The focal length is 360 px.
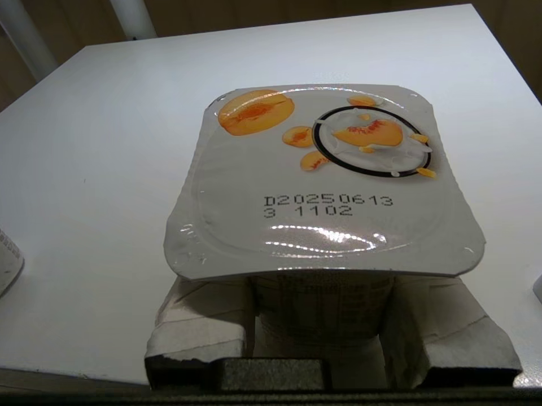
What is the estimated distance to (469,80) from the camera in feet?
0.73

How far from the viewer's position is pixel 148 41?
384 millimetres

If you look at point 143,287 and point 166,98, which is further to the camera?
point 166,98

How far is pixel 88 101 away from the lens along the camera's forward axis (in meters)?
0.29

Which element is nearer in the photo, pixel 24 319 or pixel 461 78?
pixel 24 319

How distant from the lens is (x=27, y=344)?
0.14m

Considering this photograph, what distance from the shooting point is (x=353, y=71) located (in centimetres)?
25.7

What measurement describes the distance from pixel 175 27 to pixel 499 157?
0.56 metres

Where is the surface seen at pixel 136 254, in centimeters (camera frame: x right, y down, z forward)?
(-5.8, 2.2, 16.1)

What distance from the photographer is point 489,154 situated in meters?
0.17

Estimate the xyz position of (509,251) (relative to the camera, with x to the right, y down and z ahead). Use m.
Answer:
(0.087, 0.018, 0.132)

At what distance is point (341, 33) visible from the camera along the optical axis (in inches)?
12.38

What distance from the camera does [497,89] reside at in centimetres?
21.1

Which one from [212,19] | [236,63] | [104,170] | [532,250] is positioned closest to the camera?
[532,250]

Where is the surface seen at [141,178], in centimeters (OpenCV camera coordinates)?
(-7.1, -1.3, 20.3)

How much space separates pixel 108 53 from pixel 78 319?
0.31 meters

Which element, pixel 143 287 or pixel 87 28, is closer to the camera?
pixel 143 287

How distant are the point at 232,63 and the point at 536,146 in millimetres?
226

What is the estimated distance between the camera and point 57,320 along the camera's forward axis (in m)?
0.14

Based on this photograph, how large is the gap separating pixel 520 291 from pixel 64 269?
6.96 inches

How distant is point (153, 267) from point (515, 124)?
7.45 inches

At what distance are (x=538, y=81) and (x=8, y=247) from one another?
2.192 ft

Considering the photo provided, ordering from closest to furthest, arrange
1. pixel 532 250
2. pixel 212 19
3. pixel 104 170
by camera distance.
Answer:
pixel 532 250
pixel 104 170
pixel 212 19
